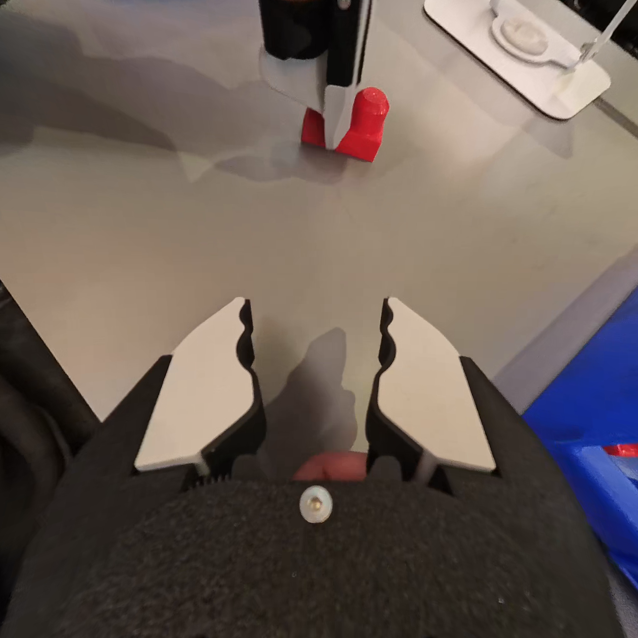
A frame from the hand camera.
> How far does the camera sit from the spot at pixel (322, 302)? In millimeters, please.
179
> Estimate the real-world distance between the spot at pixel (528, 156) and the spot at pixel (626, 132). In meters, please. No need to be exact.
0.17
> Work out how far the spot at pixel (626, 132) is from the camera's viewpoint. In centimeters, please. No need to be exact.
32
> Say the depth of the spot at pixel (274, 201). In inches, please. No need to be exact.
8
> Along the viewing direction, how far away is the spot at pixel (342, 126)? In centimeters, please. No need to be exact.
18
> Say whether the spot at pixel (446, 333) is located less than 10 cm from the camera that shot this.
no
